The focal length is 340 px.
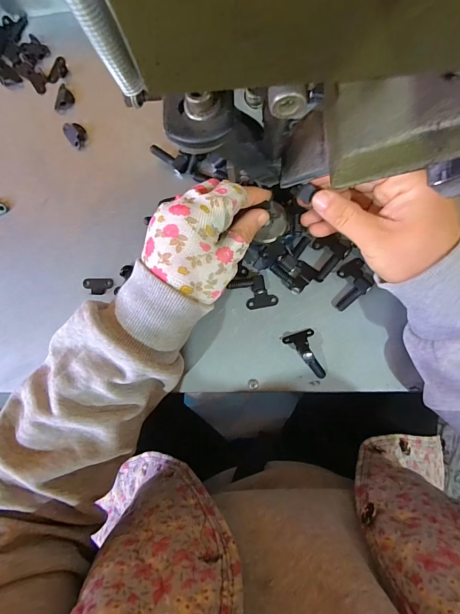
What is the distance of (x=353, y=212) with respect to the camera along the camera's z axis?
232 mm

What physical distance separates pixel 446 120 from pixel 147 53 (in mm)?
96

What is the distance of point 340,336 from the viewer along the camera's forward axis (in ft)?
1.016

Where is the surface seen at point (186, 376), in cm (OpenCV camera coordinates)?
(-4.1, 6.5, 31.6)

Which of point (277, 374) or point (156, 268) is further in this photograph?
point (277, 374)

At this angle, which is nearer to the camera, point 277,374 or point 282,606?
point 282,606

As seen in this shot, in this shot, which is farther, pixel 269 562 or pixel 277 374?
pixel 277 374

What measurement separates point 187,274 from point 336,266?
0.148 m

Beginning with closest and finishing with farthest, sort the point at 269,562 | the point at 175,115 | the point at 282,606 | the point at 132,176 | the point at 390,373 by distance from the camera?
the point at 175,115
the point at 282,606
the point at 269,562
the point at 390,373
the point at 132,176

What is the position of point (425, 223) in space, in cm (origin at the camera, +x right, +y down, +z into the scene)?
(12.6, -5.4, 21.8)

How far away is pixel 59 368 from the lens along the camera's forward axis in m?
0.245

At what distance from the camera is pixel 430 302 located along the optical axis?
0.765 feet

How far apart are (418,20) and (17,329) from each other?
14.79 inches

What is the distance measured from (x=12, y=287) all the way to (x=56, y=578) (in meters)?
0.253

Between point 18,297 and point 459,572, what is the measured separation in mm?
412

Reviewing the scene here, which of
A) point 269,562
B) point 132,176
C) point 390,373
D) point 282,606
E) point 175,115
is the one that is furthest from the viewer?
point 132,176

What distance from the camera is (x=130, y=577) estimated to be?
0.209 m

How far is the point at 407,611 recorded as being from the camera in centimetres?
20.1

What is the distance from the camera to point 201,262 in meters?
0.233

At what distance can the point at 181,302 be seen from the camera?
238 millimetres

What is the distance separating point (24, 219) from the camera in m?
0.340

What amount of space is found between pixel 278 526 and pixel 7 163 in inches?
16.67

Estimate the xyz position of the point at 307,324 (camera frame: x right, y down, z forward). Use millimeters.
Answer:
(71, 16, 312)
